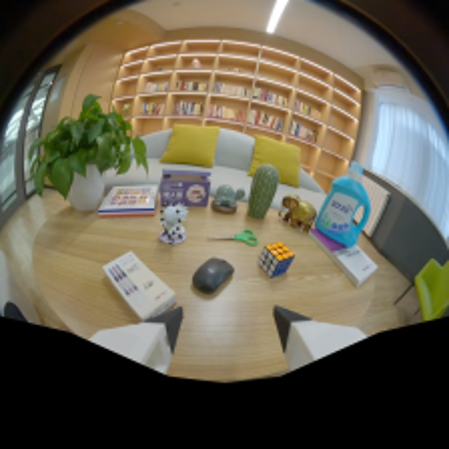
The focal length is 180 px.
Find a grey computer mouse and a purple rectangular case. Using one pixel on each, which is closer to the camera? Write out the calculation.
Grey computer mouse: pixel (213, 273), depth ~ 31.0 cm
Purple rectangular case: pixel (185, 187), depth ~ 53.5 cm
Compare the depths: 31.0 < 53.5
Closer to the camera: grey computer mouse
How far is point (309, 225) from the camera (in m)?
0.556
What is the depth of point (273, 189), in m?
0.519
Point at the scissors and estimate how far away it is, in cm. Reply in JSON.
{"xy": [239, 237], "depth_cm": 46.8}
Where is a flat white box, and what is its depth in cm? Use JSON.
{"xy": [139, 285], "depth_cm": 26.1}
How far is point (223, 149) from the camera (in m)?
1.313
